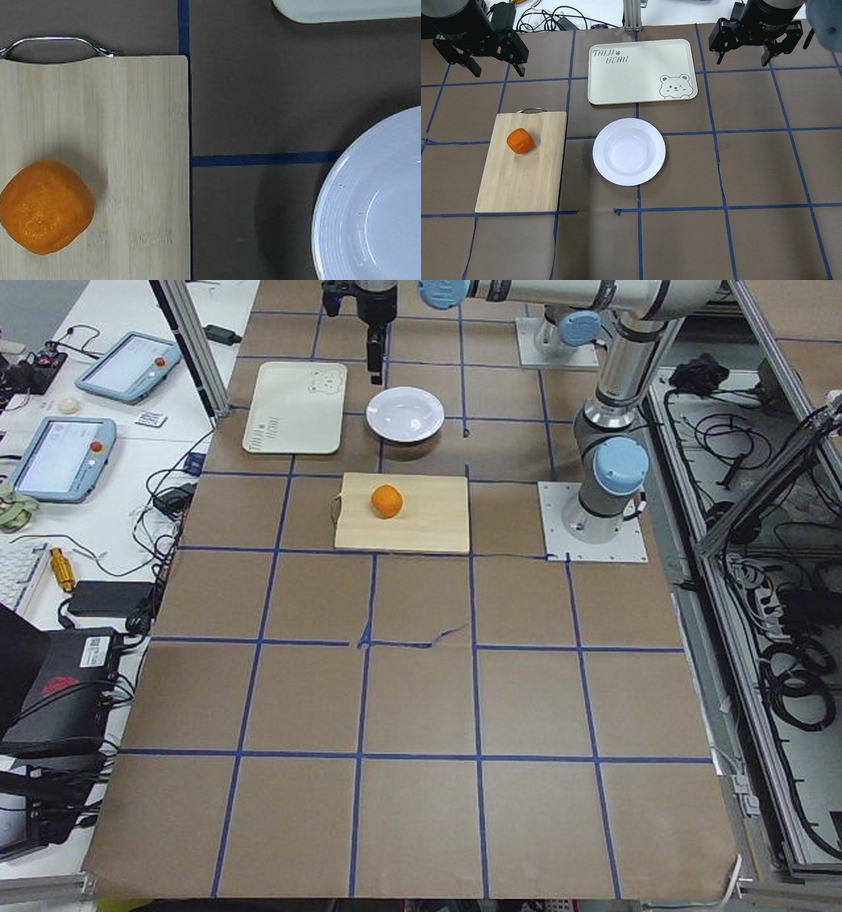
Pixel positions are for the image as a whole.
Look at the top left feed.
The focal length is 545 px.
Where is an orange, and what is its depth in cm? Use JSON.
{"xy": [47, 207], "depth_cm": 42.5}
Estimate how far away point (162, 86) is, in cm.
48.1
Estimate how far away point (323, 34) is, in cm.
48.0
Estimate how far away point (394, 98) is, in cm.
48.5
